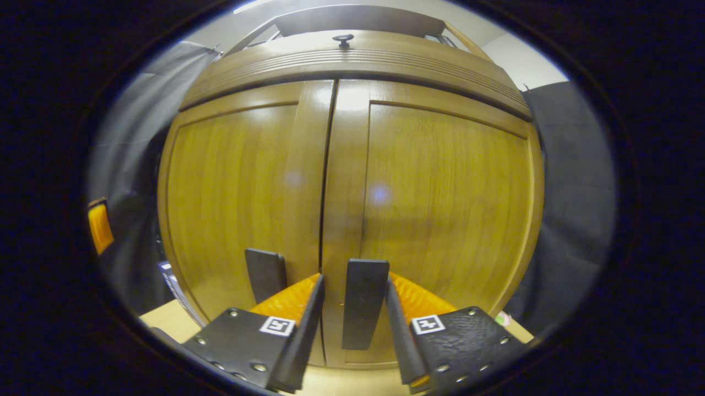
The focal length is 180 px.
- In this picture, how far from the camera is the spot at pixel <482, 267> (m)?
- 0.148 meters
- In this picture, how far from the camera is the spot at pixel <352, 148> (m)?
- 0.140 meters
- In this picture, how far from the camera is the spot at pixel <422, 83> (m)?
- 0.138 meters
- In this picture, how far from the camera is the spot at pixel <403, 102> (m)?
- 0.139 meters
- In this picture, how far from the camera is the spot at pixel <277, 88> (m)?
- 0.139 meters
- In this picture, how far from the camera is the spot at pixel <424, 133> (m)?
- 0.140 meters
